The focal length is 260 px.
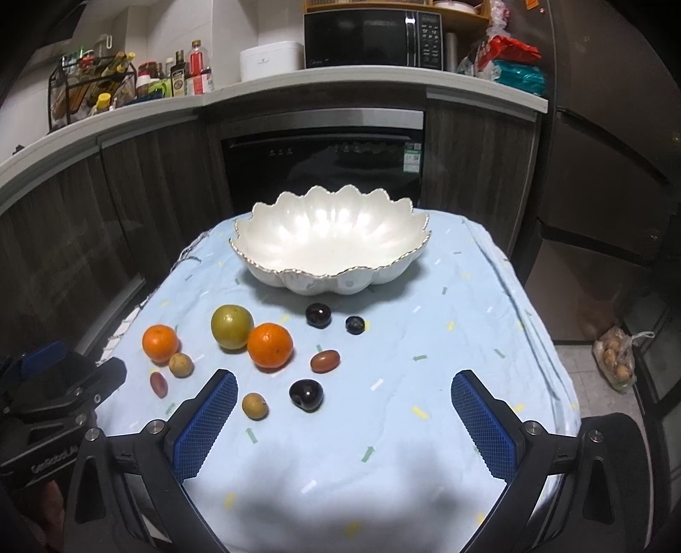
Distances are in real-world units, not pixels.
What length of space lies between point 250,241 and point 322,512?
1.143 feet

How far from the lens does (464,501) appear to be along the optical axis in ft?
0.43

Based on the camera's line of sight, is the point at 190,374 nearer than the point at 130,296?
Yes

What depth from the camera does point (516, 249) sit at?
26.64 inches

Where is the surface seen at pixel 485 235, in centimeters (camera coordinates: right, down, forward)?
(26.0, -10.6, 42.4)

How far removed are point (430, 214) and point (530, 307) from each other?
0.29 metres

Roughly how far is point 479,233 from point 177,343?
49.9 cm

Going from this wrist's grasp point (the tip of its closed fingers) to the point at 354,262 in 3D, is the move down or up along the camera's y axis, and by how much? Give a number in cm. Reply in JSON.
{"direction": "up", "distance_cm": 7.9}

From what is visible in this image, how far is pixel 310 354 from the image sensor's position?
255mm

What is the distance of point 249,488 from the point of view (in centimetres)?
14.8

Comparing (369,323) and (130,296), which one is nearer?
(369,323)

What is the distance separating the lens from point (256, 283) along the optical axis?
34.7cm

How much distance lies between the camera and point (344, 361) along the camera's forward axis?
248 millimetres

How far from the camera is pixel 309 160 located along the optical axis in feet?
2.11

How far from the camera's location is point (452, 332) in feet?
0.87

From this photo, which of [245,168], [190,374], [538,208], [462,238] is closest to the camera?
[190,374]

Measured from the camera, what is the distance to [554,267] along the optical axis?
1.877 ft

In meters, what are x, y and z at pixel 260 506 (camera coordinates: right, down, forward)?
(-0.062, 0.157, 0.137)

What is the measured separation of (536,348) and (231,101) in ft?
2.80

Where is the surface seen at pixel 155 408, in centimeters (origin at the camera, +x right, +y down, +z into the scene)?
(-18.9, 11.5, 19.3)

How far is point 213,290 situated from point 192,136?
0.54 meters

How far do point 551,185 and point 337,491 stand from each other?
74.6 centimetres

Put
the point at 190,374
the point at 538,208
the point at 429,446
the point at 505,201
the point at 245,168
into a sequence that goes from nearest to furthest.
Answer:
the point at 429,446 → the point at 190,374 → the point at 538,208 → the point at 505,201 → the point at 245,168

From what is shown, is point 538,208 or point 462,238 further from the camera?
point 538,208

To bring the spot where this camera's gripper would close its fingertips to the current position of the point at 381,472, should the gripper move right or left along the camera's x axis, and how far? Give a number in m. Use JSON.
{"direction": "right", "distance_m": 0.027}

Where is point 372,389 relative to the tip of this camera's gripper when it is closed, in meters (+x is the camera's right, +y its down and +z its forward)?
(0.024, 0.049, 0.092)

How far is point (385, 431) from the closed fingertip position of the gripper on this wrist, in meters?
0.10
